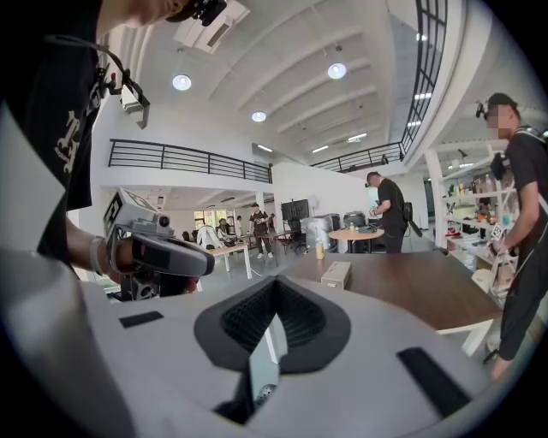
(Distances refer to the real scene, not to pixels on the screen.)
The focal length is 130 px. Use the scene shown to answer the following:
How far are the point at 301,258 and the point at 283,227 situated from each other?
4236mm

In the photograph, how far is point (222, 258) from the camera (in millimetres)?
3984

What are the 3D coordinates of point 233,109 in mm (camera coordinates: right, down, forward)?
(-1874, -4725, 4609)

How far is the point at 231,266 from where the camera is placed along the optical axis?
3.203 metres

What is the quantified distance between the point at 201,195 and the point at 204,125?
9.459ft

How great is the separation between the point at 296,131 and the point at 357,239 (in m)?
7.010

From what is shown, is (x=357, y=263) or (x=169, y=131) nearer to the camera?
(x=357, y=263)

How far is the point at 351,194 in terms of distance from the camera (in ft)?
12.263

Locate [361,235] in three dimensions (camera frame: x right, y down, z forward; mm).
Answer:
(1334, 309, 1782)

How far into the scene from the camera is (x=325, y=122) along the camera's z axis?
5.675 meters

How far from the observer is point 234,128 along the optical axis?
15.627 ft

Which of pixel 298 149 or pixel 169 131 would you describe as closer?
pixel 169 131

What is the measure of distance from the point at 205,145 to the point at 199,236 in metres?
3.690

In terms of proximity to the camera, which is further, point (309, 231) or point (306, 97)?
point (306, 97)

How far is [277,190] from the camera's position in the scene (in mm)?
5765

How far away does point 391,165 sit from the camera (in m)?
3.792

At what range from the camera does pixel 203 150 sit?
3.741 m

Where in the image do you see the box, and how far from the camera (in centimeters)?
[336,275], 62.5 centimeters
